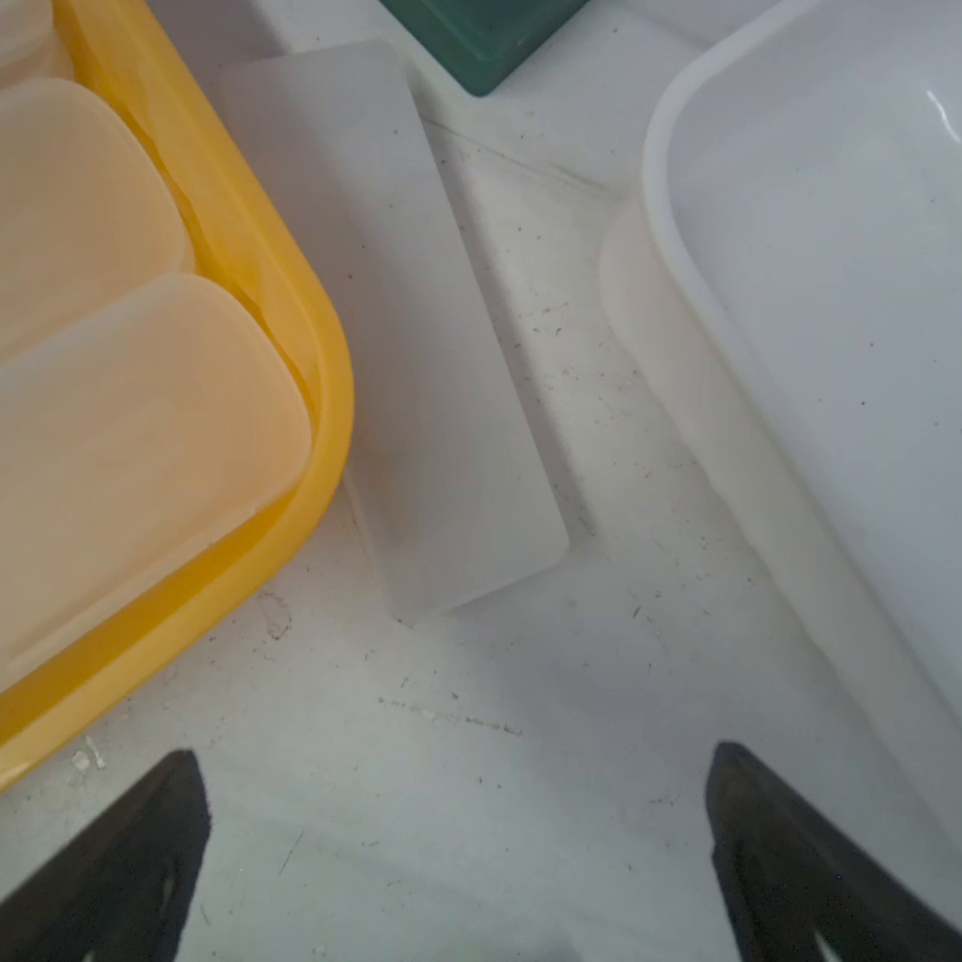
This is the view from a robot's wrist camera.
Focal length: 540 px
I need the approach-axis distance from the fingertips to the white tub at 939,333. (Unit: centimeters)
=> 19.4 centimeters
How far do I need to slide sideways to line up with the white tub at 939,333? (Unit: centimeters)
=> right: 23.0 centimeters
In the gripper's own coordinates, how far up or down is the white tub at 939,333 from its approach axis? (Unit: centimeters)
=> up: 2.8 centimeters
